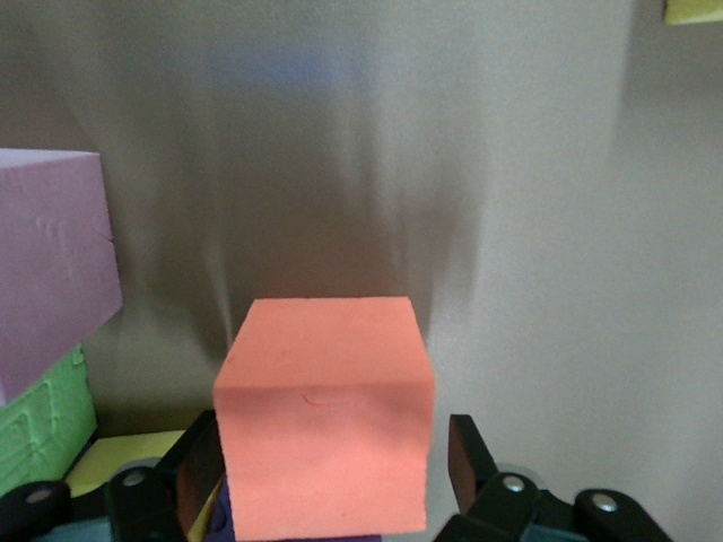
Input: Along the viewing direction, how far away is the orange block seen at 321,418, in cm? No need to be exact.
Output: 12 centimetres.
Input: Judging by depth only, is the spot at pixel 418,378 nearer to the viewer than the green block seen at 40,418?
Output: yes
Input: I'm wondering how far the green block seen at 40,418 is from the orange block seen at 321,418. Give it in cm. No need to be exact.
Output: About 11 centimetres apart.
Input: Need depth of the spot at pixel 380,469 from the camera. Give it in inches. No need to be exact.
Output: The depth is 5 inches.
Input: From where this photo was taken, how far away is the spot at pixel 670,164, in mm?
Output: Roughly 161 millimetres.
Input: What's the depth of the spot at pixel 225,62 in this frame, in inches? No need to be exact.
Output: It's roughly 6 inches from the lens.
